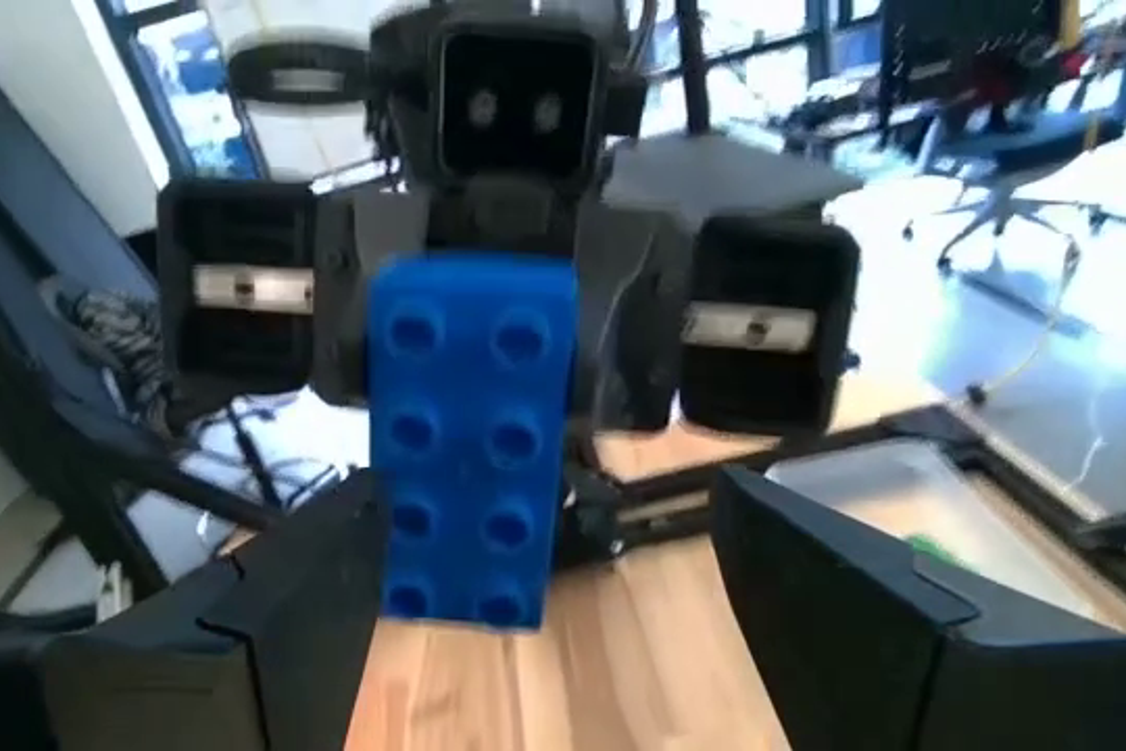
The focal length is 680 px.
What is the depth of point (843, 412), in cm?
67.6
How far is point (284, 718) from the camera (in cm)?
6.8
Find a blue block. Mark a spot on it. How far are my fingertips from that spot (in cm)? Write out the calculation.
Where the fingertips would meet: at (557, 493), depth ≈ 10.9 cm
Blue block: at (472, 313), depth ≈ 10.6 cm
Ahead = object depth − fingertip depth = 10.6 − 10.9 = -0.3 cm
Right of the fingertips ≈ -1.4 cm
Down from the fingertips ≈ -2.8 cm
Distance = √(ahead² + right² + down²) = √((-0.3)² + (-1.4)² + (-2.8)²) = 3.1 cm
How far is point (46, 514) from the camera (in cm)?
273.5
